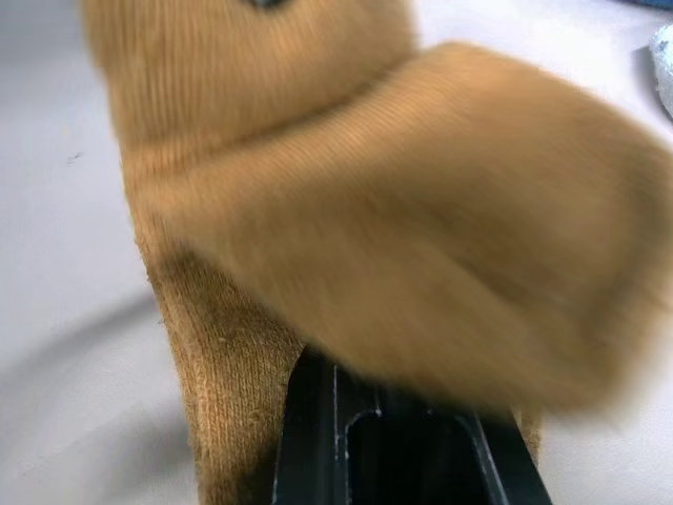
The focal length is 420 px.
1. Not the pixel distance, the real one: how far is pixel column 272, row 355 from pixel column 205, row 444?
2.0 cm
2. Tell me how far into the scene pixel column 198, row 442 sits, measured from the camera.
7.8 cm
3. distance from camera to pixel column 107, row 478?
8.5 cm
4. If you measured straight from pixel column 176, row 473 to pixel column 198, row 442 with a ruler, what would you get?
1.0 cm
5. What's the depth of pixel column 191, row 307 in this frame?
8.2 cm
